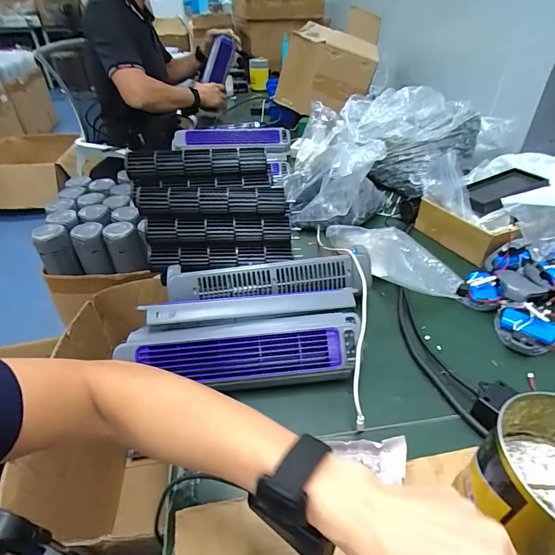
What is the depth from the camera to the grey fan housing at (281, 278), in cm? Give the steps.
Opposite edges: (167, 291), (370, 270)
Actual size parallel to the image plane: about 30.4 cm
Size in the image = sqrt((370 - 167)^2 + (291 - 270)^2) = 204 px
Focal length: about 370 px
Distance = focal length * actual size / size in the image = 370 * 30.4 / 204 = 55.1 cm
